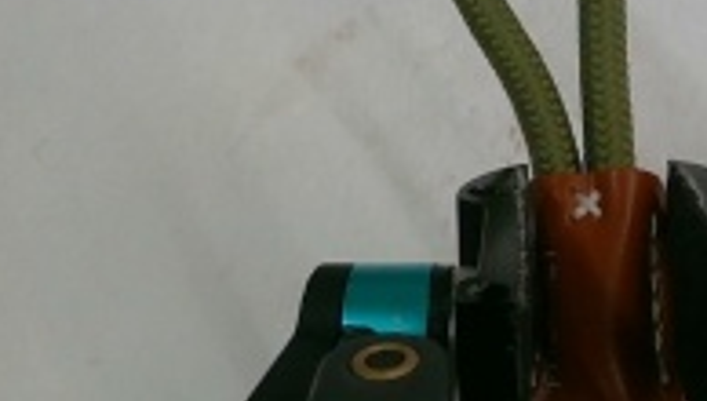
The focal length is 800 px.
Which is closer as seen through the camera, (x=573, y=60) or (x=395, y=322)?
(x=395, y=322)

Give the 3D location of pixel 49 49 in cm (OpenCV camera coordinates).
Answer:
(-9.8, -5.0, 28.8)

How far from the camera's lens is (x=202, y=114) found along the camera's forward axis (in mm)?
258

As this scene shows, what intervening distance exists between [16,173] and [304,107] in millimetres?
93

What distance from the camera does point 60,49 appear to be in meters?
0.287

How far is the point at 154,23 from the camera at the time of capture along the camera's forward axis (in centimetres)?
27.9

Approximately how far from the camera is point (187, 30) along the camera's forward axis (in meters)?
0.274

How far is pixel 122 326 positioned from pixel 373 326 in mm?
169

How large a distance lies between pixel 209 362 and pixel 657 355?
149 millimetres

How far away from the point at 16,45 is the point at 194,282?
117 millimetres

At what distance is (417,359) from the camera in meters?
0.069

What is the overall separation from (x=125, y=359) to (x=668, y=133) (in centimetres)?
16.1

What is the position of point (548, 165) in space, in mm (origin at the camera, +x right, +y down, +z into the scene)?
(27, -5, 108)

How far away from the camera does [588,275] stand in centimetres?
9.7

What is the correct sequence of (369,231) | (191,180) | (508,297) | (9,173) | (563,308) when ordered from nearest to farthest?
(508,297), (563,308), (369,231), (191,180), (9,173)

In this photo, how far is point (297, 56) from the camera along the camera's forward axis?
0.839 ft

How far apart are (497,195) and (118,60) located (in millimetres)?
205

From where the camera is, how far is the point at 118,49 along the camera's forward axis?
27.9 centimetres

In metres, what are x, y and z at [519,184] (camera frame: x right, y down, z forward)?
(0.022, -0.002, 0.104)

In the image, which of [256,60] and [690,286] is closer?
[690,286]

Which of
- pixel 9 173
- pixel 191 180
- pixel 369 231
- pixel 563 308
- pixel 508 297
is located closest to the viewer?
pixel 508 297

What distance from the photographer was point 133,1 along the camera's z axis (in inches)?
11.26
